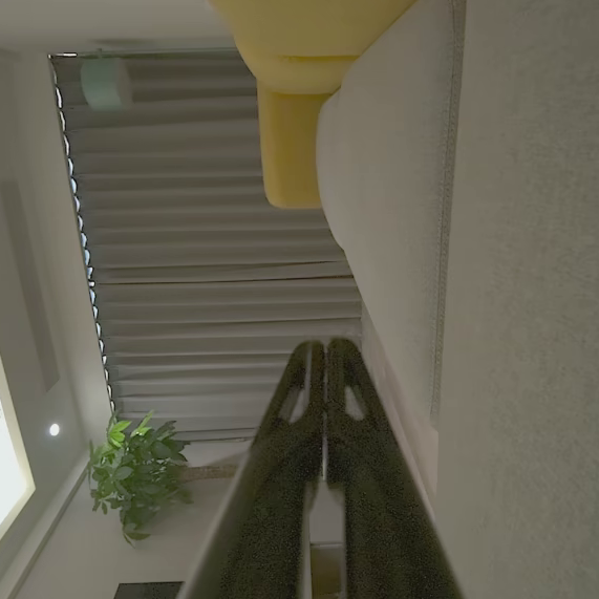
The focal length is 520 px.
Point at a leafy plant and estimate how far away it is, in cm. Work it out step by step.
Position in the image: (135, 465)
Endpoints: (133, 428), (144, 537)
Size in the image = sqrt((144 - 133)**2 + (537 - 428)**2) = 110 px
True size ~ 72.2 cm
Distance = focal length * true size / size in the image = 520 * 72.2 / 110 = 341.3 cm
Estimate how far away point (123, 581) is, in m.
3.020
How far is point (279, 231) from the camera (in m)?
3.803
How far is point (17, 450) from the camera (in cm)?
325.6
